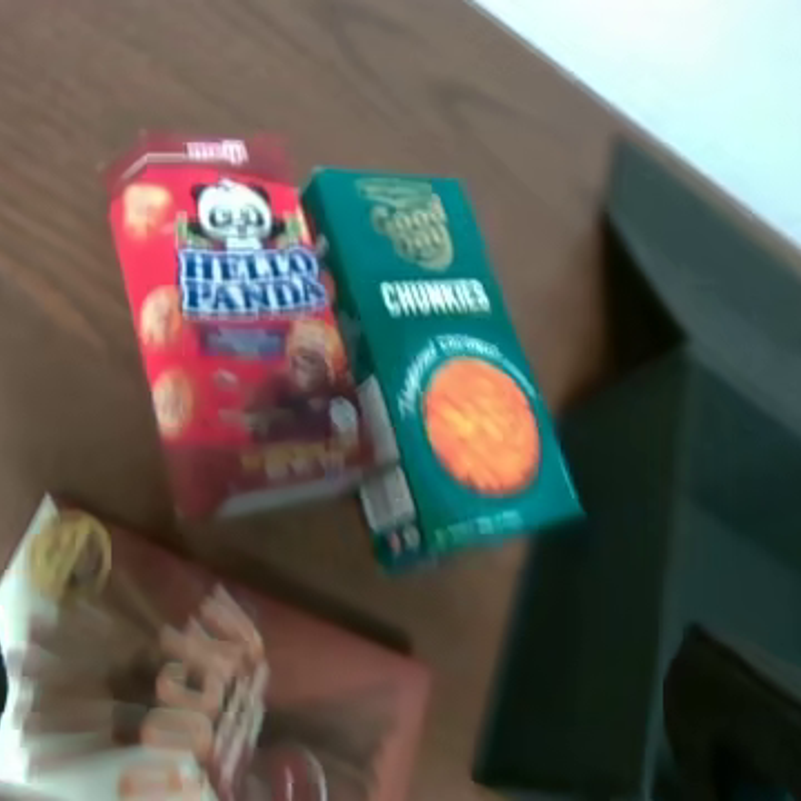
The gripper must shift which way to line up with the Hello Panda box seen at (228, 285), left or right? -> I'm going with left.
Which direction and how far sideways to align the fingertips with the teal cardboard cookie box seen at (466, 488)? -> About 5.2 cm right.
how far forward along the tool axis is the Hello Panda box seen at (228, 285) relative to the finger tips -> Around 17.9 cm forward.
how far forward along the tool axis is the teal cardboard cookie box seen at (466, 488) relative to the finger tips -> 16.0 cm in the pointing direction.
